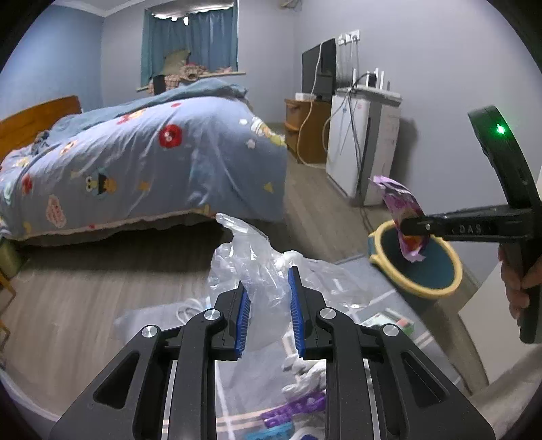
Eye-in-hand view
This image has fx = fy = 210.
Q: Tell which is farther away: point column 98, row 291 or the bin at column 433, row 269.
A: point column 98, row 291
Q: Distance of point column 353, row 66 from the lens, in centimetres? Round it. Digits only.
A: 108
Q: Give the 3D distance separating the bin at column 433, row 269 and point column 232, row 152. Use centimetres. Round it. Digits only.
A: 67
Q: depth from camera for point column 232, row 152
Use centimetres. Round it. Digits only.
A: 56
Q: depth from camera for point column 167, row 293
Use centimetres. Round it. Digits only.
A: 61
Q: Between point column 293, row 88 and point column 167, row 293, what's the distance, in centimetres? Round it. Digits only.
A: 311
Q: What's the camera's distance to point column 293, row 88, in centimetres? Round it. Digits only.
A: 263
